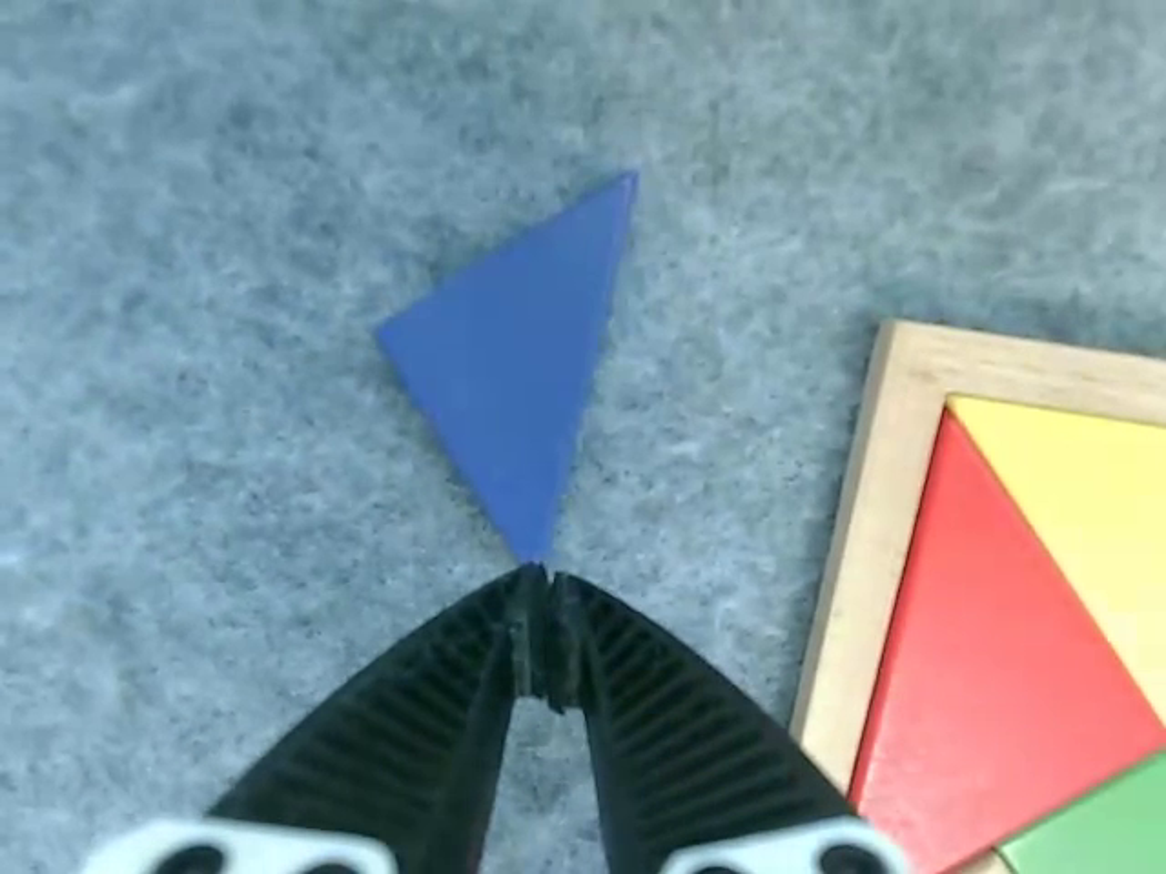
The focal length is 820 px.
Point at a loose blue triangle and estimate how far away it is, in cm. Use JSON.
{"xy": [514, 355], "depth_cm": 13.2}
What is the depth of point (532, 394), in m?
0.132
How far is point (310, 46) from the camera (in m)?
0.127
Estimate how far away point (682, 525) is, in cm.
14.1
